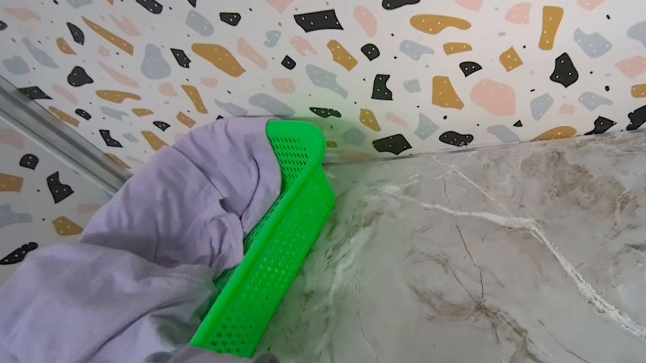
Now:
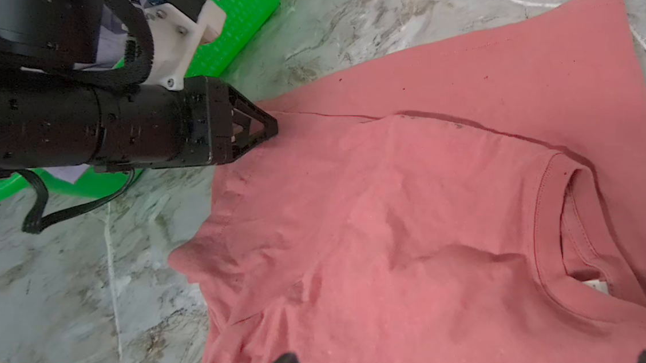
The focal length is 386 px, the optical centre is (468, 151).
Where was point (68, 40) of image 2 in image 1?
moved
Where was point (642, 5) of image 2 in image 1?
[549, 212]
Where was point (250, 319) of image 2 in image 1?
out of view
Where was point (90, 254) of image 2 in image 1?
out of view
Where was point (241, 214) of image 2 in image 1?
out of view
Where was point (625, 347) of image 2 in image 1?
out of view
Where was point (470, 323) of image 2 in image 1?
out of view
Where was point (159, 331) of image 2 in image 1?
out of view
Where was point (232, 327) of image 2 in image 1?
out of view
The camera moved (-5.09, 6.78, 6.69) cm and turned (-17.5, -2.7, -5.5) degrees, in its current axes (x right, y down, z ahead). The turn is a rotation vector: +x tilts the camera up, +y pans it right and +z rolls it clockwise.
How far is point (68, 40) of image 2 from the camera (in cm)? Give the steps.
Match in image 1: it moved, so can't triangulate
Estimated depth: about 21.0 cm
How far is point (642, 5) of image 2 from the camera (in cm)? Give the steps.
Match in image 1: (549, 212)
Lens distortion: small, but non-square pixels can throw off triangulation
Estimated depth: about 35.5 cm
